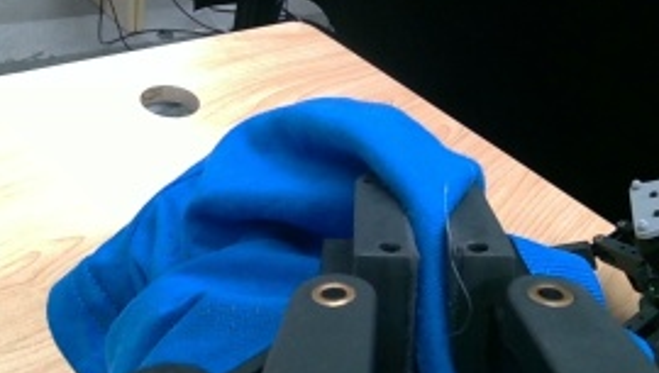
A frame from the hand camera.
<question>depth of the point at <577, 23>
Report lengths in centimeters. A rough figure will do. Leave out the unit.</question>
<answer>101</answer>
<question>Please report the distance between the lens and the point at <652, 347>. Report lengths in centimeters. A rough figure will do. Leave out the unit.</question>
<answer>30</answer>
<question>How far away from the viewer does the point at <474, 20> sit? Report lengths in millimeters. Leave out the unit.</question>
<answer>1192</answer>
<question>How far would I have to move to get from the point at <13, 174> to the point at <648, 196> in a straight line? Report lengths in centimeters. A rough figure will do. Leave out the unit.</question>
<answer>41</answer>
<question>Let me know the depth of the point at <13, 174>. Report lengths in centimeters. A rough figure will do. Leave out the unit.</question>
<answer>36</answer>
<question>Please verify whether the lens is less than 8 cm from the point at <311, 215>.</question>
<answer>nope</answer>
